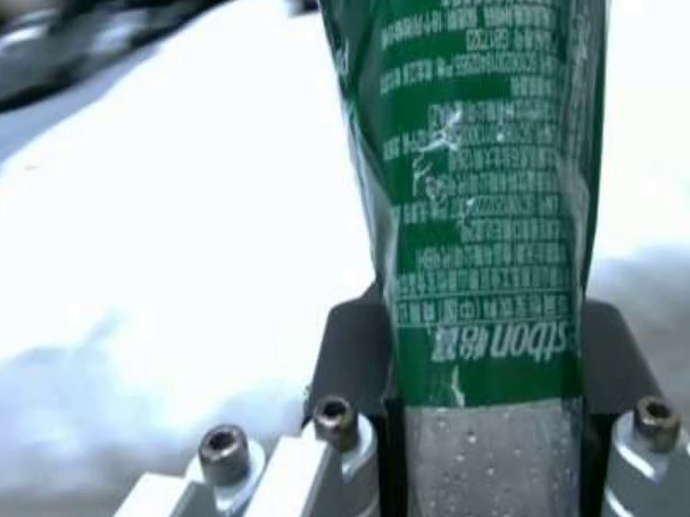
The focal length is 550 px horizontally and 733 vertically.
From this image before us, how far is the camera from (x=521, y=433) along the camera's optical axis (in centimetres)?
8.6

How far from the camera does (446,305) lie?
88 millimetres

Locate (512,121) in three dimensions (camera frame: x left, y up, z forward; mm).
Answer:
(-26, 16, 84)

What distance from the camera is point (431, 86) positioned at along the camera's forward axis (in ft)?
0.286

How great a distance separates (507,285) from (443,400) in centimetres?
1.7

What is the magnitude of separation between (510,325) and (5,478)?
0.331 meters

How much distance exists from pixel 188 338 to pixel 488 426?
0.884ft

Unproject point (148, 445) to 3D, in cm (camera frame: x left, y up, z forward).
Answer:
(10.5, -7.7, 31.4)

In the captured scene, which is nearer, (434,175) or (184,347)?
(434,175)

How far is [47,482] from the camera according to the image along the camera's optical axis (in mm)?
322

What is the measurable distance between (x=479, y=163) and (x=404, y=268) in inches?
0.70

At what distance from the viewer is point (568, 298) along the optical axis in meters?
0.087

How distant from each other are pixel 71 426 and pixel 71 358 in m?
0.031

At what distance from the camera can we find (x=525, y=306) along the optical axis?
0.279ft

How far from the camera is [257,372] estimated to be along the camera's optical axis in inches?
12.24

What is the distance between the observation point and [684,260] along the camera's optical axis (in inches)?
11.36

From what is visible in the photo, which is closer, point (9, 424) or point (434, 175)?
point (434, 175)

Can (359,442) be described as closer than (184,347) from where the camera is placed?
Yes

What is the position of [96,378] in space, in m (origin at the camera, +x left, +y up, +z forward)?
(0.138, -0.052, 0.331)

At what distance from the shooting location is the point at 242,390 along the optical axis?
1.014 feet

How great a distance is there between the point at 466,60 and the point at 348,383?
0.044m
